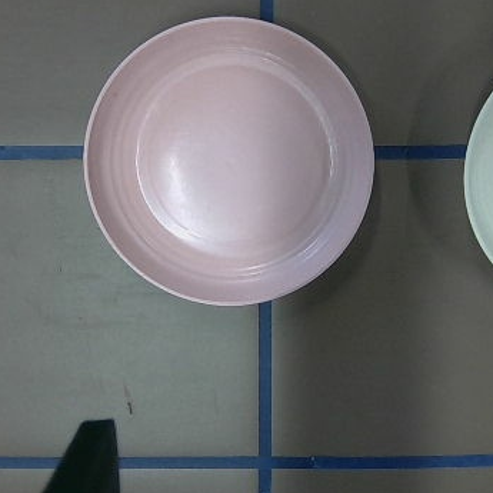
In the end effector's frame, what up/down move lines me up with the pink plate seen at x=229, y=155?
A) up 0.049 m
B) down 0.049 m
A

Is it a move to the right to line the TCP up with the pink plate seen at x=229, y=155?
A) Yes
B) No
B

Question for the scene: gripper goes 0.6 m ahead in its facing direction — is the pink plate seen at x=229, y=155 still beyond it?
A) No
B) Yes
A

